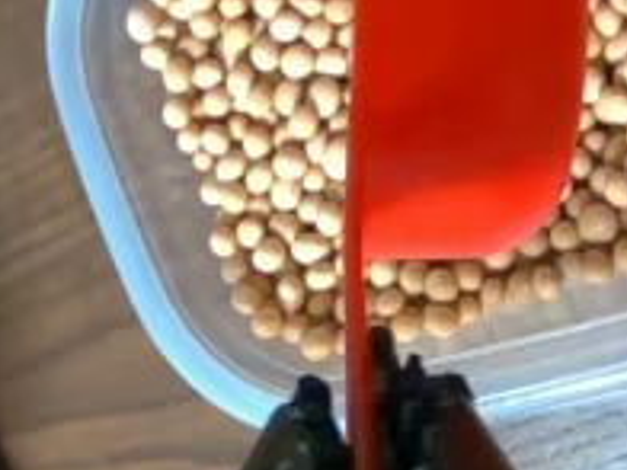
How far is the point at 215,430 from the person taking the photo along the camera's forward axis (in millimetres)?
299

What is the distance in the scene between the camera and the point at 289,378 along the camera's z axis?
0.203 m

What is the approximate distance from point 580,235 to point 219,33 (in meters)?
0.082

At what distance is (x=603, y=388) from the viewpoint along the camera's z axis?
0.578ft

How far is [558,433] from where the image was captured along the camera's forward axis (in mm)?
254

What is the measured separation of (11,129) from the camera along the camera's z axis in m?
0.308

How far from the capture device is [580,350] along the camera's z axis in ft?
0.591

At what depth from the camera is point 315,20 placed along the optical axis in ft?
0.667

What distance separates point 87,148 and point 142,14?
2.9 centimetres

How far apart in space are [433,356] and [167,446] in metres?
0.134

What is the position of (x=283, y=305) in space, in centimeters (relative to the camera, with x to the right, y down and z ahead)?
(-0.6, 1.3, 21.1)

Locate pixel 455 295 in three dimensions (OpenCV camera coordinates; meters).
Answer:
(0.027, 0.011, 0.200)

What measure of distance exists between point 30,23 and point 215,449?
0.432ft

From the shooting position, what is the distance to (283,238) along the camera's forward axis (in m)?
0.211

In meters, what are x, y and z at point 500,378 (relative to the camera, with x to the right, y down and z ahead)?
(0.033, 0.025, 0.186)

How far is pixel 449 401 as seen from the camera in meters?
0.086
